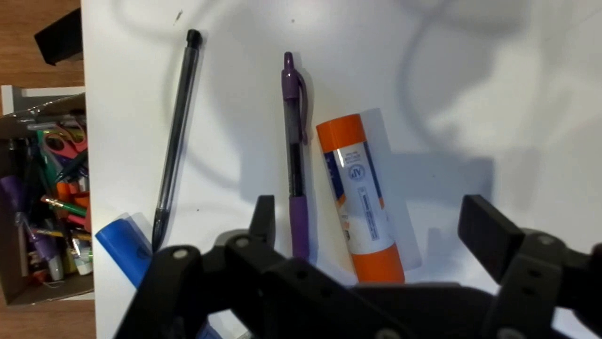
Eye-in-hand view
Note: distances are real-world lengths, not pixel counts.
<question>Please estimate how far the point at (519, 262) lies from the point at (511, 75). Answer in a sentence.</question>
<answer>The vector from the point at (519, 262) to the point at (511, 75) has a length of 16.9 cm.</answer>
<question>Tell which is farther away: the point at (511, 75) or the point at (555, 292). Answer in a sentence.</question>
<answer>When the point at (511, 75) and the point at (555, 292) are compared by camera distance, the farther is the point at (511, 75).</answer>
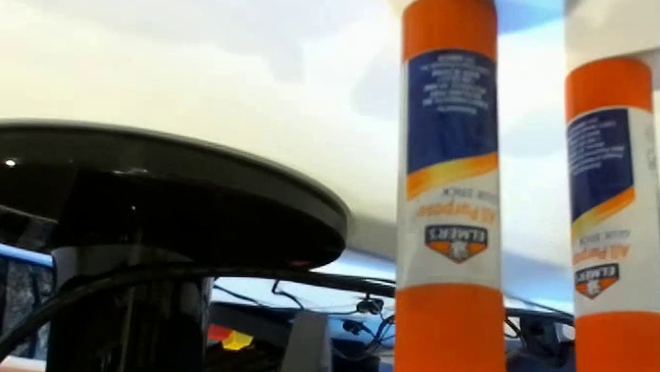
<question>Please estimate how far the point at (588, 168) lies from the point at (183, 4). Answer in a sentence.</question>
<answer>The vector from the point at (588, 168) to the point at (183, 4) has a length of 13.0 cm.</answer>
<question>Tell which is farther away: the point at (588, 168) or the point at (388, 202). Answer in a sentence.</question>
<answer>When the point at (588, 168) and the point at (388, 202) are compared by camera distance, the farther is the point at (388, 202).</answer>
